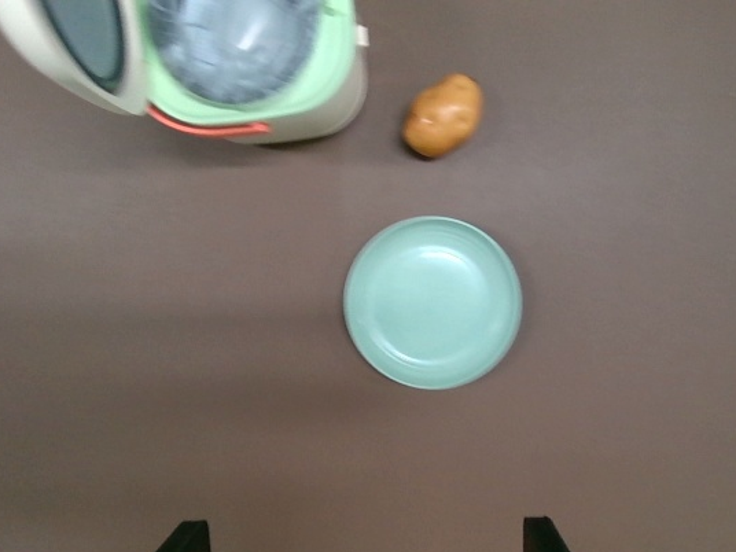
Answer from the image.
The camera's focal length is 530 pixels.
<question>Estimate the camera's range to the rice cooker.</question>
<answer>Around 43.1cm.</answer>
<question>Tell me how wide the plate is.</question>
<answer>Roughly 21.1cm.</answer>
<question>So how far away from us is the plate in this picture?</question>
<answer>The plate sits about 63.0cm away.</answer>
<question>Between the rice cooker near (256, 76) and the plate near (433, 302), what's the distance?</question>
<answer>Straight line: 30.7cm.</answer>
